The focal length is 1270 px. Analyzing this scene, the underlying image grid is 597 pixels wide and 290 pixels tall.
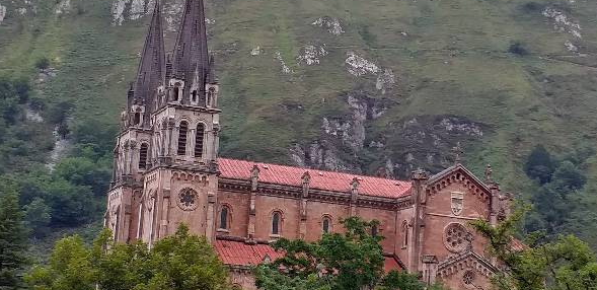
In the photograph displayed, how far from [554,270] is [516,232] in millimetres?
2654

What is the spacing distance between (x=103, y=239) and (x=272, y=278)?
359 inches

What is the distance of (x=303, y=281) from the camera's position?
192ft

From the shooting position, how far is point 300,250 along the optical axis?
2577 inches

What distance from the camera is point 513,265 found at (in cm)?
5061

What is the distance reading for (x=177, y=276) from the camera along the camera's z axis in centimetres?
5763

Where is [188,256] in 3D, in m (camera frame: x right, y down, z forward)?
(-5.13, 5.16, 59.14)

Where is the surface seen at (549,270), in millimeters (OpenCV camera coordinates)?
(10064, 5013, 50682)

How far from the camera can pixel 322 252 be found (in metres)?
63.7

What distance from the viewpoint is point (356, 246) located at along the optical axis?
209 feet

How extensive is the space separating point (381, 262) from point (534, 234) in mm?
11698

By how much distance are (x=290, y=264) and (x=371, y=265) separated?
13.6ft

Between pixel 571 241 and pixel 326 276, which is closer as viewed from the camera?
pixel 571 241

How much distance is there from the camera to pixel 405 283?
208 feet

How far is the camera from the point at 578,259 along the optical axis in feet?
179

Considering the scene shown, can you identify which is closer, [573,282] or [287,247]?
[573,282]

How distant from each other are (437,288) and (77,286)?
1837cm

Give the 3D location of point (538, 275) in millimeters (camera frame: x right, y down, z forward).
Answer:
(9541, 5174, 50290)

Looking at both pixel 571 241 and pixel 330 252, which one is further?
pixel 330 252

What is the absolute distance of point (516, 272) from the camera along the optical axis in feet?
166

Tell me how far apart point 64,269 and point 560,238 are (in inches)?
896
